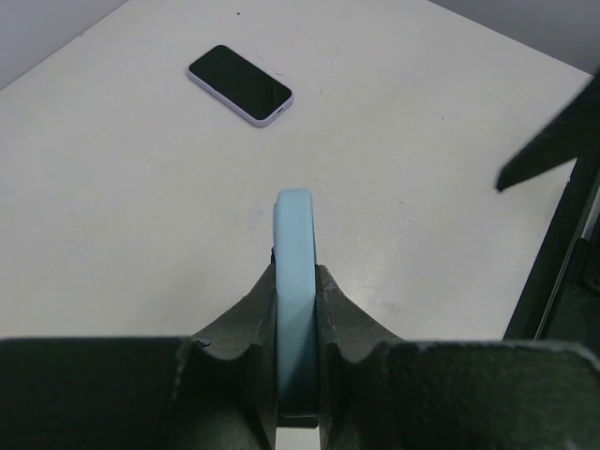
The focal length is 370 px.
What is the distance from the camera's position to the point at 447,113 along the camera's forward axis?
48.4 cm

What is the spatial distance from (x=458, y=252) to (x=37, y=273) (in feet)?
1.51

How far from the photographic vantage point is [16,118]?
18.09 inches

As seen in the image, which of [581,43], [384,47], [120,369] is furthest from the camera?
[581,43]

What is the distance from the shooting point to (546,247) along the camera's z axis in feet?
1.38

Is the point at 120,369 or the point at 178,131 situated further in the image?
the point at 178,131

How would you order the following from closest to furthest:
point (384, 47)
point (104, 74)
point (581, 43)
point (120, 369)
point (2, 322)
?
1. point (120, 369)
2. point (2, 322)
3. point (104, 74)
4. point (384, 47)
5. point (581, 43)

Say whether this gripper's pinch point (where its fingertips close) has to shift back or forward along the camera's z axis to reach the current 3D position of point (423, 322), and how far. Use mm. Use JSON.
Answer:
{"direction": "forward", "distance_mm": 235}

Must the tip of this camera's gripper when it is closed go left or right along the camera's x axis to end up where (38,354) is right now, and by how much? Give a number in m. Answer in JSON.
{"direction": "left", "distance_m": 0.023}

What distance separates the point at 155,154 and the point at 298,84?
0.683 feet

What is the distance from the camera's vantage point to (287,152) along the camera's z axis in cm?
45.5

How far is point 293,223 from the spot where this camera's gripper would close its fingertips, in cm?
3.6

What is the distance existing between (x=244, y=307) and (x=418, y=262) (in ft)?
1.12

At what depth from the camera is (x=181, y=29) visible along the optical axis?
524 millimetres

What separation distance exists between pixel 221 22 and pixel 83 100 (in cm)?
22.2

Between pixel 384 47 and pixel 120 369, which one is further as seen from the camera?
pixel 384 47

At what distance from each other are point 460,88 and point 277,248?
48.9 centimetres

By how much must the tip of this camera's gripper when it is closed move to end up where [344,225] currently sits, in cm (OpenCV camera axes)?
(5.0, -2.3, 27.2)

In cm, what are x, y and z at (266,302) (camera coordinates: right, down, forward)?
(-1.0, 2.0, 10.1)

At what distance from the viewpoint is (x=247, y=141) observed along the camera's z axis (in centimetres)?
45.9

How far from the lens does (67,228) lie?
0.41 meters

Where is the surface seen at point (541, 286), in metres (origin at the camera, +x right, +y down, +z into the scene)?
(0.265, 0.061, 0.403)

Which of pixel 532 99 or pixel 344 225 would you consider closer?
pixel 344 225

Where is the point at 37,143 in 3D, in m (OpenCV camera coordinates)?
(-0.326, -0.107, 0.447)

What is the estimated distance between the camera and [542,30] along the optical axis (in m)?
0.57

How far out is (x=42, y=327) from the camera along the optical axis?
370 millimetres

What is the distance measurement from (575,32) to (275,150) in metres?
0.51
